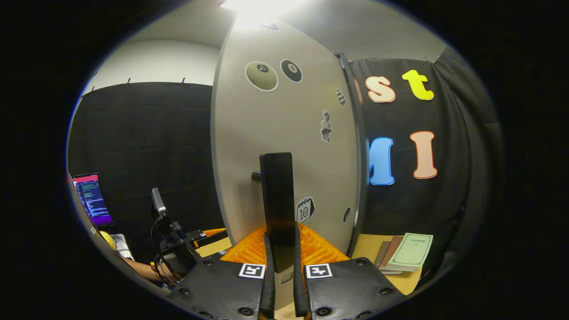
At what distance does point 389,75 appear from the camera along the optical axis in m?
0.52

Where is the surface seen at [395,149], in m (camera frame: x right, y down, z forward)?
(0.532, -0.061, 0.552)

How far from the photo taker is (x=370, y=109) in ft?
2.05

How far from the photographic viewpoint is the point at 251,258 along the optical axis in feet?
0.25

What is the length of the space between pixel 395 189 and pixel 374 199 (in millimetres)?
125

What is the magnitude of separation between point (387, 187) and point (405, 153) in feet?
0.70

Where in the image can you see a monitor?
[93,198]

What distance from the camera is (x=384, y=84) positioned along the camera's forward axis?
0.55m

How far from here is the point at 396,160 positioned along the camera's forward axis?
1.791 ft

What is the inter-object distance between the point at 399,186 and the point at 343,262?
700 millimetres

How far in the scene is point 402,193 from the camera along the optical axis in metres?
0.51

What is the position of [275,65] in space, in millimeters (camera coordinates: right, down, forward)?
(-11, -139, 151)

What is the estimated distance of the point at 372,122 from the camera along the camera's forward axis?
0.62 m

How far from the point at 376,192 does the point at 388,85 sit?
0.66 meters

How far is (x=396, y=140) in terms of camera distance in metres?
0.55
